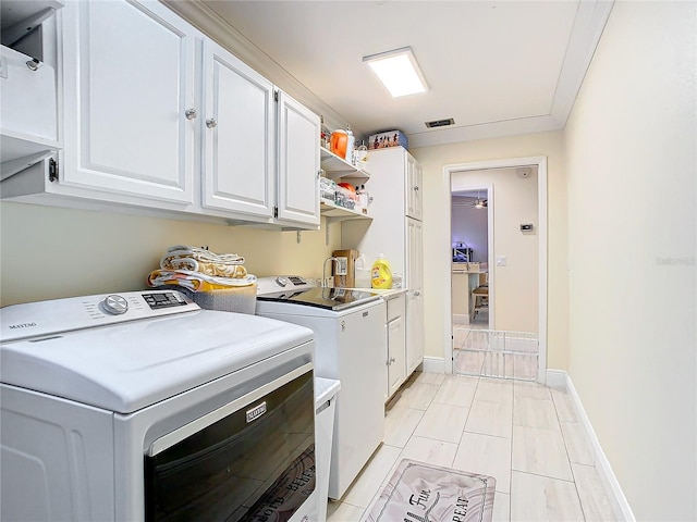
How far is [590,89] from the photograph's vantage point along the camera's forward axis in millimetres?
2229

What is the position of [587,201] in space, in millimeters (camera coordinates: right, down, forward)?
(1498, -372, 2348)

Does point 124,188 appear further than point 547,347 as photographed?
No

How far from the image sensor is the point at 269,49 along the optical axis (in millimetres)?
2166

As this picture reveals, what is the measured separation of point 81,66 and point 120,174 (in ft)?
0.98

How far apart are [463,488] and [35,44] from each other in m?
2.42

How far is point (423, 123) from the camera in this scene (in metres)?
3.38

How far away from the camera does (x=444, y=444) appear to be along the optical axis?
2.38 meters

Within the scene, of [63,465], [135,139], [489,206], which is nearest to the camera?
[63,465]

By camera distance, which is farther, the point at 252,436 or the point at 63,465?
the point at 252,436

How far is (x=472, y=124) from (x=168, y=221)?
281 centimetres

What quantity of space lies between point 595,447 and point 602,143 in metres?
1.67

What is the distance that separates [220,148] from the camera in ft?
5.03

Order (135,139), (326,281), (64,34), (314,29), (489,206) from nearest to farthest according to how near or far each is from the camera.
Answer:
(64,34) → (135,139) → (314,29) → (326,281) → (489,206)

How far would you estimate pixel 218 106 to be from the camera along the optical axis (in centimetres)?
152

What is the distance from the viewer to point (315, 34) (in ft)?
6.61

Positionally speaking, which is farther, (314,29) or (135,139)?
(314,29)

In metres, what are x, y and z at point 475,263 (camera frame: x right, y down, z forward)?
(2.40, 0.05, 7.08)

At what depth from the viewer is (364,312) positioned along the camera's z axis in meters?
2.04

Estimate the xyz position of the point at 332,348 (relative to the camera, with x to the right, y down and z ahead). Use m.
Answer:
(-0.07, 0.41, 1.76)

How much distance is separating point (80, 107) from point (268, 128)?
0.89m

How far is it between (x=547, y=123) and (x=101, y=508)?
12.6ft

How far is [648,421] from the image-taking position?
52.0 inches
